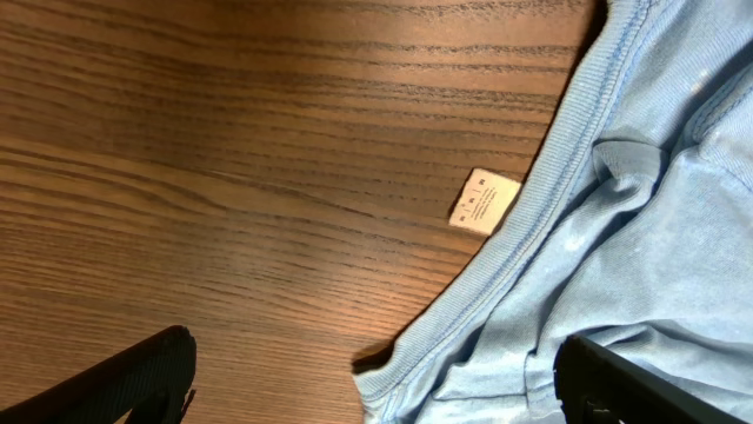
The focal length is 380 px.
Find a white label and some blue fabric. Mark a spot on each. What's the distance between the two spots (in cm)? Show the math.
White label: pixel (490, 190), depth ≈ 15.9 cm
Blue fabric: pixel (613, 264), depth ≈ 16.3 cm
Gap in the image plane ≈ 6.3 cm
Depth gap = 16.3 − 15.9 = 0.4 cm
Distance = √(gap in the image plane² + depth gap²) = √(6.3² + 0.4²) = 6.3 cm
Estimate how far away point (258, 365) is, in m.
0.20
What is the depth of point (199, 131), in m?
0.14
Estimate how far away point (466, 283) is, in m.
0.18
